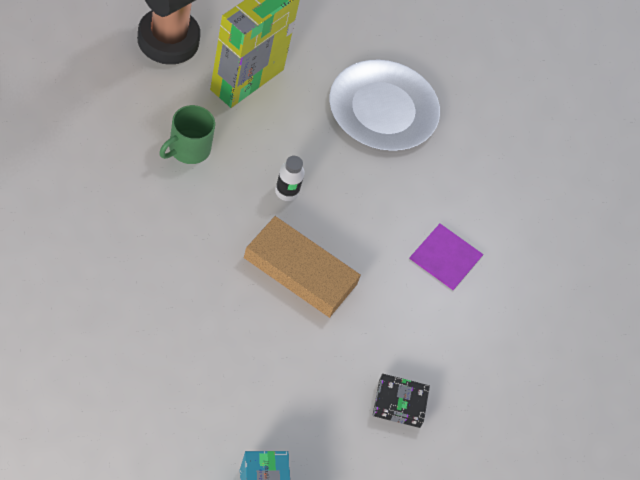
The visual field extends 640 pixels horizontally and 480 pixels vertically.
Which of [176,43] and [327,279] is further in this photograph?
[176,43]

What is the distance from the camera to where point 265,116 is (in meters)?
2.656

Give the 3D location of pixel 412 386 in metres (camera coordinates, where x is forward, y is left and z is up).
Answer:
(2.375, -0.155, -0.246)

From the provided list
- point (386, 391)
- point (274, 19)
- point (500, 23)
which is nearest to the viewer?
point (386, 391)

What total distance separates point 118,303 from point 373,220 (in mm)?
493

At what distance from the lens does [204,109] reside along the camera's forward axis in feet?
8.356

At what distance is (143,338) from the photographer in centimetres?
237.1

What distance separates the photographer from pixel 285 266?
8.030 feet

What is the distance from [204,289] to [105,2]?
0.656 metres

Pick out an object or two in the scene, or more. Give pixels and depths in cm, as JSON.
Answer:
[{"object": "tile", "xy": [446, 256], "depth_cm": 255.1}, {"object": "box", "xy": [251, 47], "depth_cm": 253.1}]

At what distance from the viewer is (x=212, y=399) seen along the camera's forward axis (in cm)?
233.4

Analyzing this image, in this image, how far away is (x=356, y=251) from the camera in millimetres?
2532

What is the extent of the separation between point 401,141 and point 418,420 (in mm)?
579

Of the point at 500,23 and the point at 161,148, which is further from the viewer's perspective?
the point at 500,23

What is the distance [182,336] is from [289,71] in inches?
24.26

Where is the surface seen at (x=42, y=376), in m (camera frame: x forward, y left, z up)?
(2.305, 0.452, -0.222)

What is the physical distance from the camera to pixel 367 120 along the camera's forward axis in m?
2.685

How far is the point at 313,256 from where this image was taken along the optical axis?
2467 millimetres
